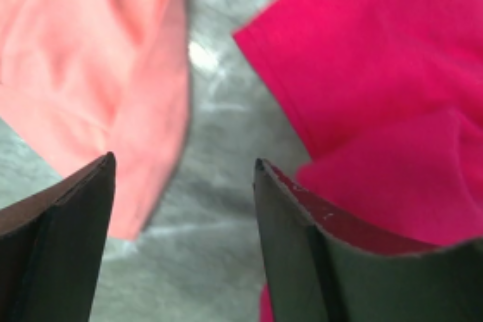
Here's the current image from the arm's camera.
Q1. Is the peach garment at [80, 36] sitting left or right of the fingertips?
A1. left

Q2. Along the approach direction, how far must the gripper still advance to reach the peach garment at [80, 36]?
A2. 3.7 inches

